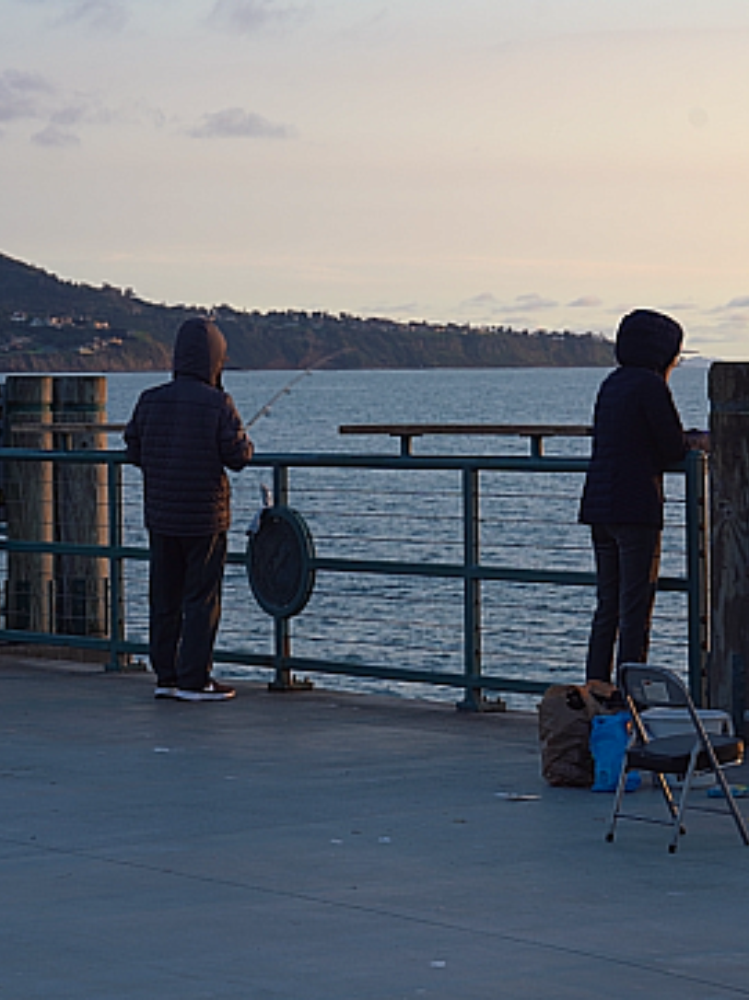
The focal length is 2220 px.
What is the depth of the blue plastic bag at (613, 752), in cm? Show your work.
Endpoints: (606, 713), (612, 793)
Physical size ≈ 29.1 cm
Size in pixels = sqrt((612 - 606)^2 + (793 - 713)^2) = 80 px
Distance = focal length * physical size / size in pixels = 2220 * 29.1 / 80 = 807.5 cm
